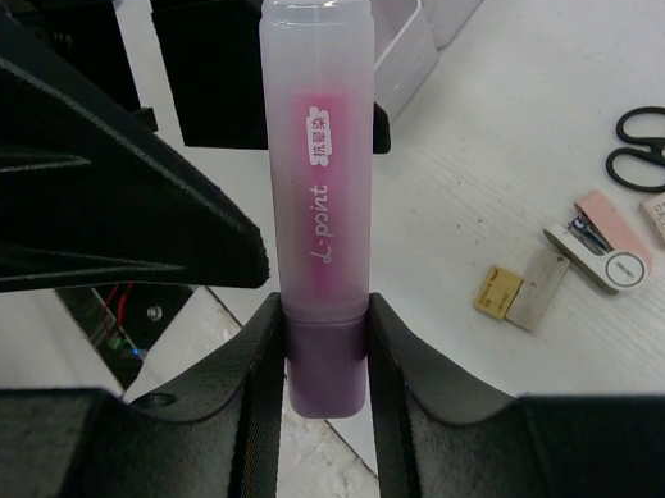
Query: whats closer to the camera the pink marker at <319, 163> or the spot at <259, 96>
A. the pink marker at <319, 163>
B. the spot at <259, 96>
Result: A. the pink marker at <319, 163>
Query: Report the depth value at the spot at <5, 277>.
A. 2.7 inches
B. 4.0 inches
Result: B. 4.0 inches
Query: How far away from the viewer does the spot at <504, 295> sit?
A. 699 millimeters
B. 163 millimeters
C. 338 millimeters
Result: C. 338 millimeters
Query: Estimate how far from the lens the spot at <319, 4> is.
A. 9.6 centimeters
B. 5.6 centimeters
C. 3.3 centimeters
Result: A. 9.6 centimeters
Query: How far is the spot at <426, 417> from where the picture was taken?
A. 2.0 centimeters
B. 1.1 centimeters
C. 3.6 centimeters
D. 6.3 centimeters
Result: D. 6.3 centimeters
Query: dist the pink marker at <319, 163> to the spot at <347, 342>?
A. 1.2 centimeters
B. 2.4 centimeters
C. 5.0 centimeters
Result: C. 5.0 centimeters
